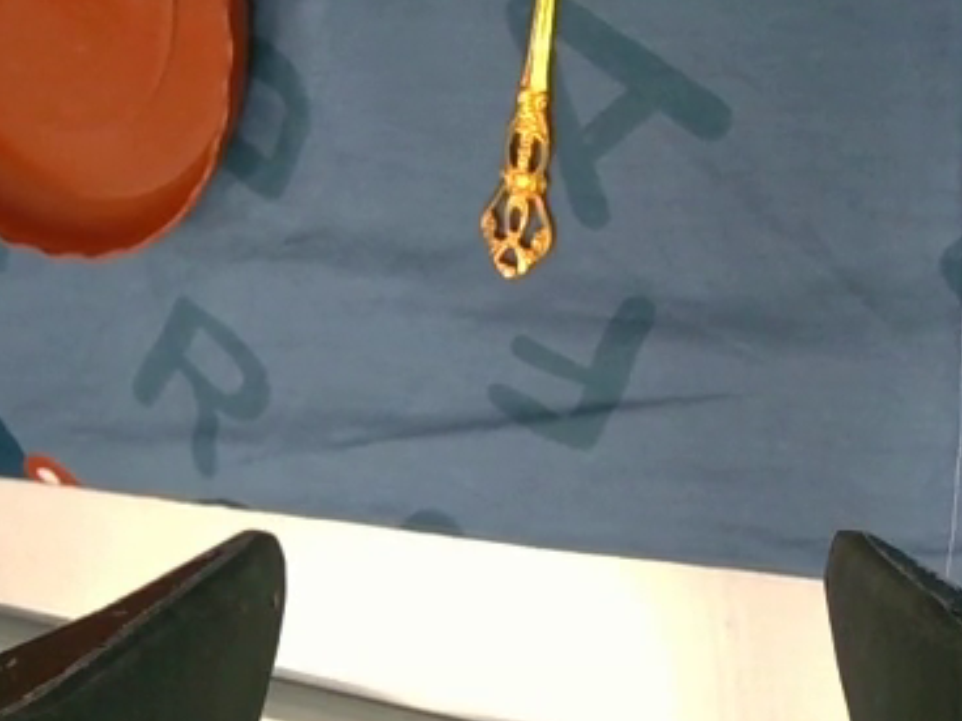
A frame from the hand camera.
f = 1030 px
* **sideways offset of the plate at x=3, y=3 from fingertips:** Left by 6.6 inches.
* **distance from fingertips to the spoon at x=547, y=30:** 5.8 inches.
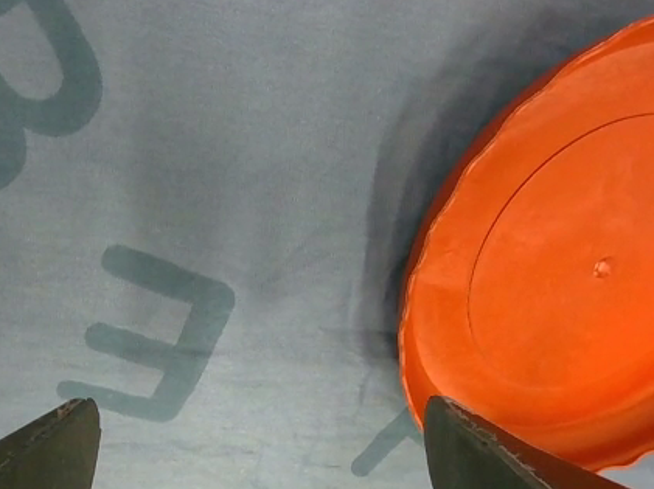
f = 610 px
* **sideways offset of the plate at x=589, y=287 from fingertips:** Right by 4.8 inches.
